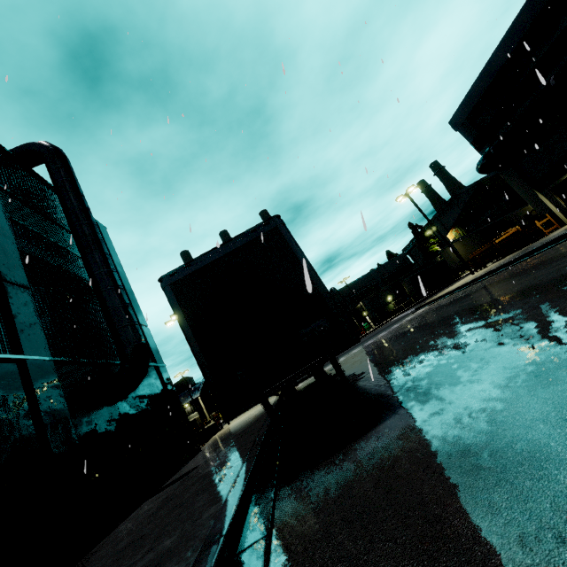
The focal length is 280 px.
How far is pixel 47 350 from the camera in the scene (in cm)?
839

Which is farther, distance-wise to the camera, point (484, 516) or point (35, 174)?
point (35, 174)

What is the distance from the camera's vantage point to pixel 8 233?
31.1 feet

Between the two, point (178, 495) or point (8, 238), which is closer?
point (178, 495)

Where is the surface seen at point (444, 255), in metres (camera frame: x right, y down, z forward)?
(18.95, -3.29, 33.41)

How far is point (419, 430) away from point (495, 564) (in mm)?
2051

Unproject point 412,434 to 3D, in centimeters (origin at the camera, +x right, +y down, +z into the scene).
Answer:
(156, 183, 344)

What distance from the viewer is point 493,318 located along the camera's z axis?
21.9ft

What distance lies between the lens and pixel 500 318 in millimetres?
6340

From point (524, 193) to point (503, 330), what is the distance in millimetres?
20415

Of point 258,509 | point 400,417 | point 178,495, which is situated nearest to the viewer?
point 258,509

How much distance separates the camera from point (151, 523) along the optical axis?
5574mm

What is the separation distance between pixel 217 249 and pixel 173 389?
12.7 metres

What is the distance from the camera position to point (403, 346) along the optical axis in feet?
34.9

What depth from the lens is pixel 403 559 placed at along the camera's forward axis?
1840 millimetres

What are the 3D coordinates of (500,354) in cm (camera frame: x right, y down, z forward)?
(325, 107, 424)

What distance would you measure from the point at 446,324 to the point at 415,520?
8.93 m

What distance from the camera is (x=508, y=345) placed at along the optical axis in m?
4.42

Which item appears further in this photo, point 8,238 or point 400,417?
point 8,238

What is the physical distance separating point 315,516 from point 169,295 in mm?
4009

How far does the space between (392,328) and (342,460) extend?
22867mm

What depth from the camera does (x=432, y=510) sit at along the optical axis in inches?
82.4

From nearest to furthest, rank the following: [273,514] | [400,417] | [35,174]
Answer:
[273,514]
[400,417]
[35,174]
